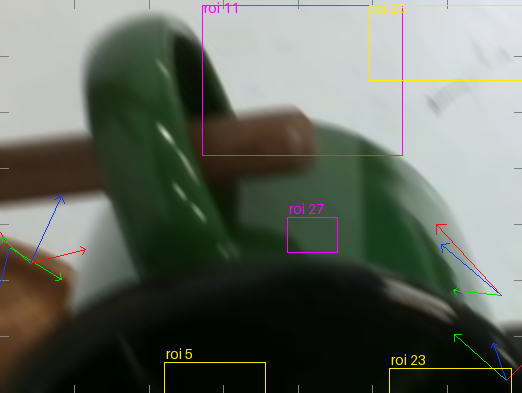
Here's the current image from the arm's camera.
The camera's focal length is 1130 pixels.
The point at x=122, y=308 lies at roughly 14.2 cm from the camera.
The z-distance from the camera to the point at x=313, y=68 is 42.1 cm.
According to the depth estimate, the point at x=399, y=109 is 41.9 cm from the camera.
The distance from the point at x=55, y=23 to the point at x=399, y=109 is 12.6 cm.
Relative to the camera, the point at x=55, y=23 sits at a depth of 40.5 cm.
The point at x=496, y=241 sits 39.1 cm from the camera.
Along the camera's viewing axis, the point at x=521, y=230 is 39.7 cm out.
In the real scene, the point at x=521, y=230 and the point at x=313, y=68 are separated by 9.7 cm, point to point.
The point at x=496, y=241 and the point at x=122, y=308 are 26.8 cm apart.
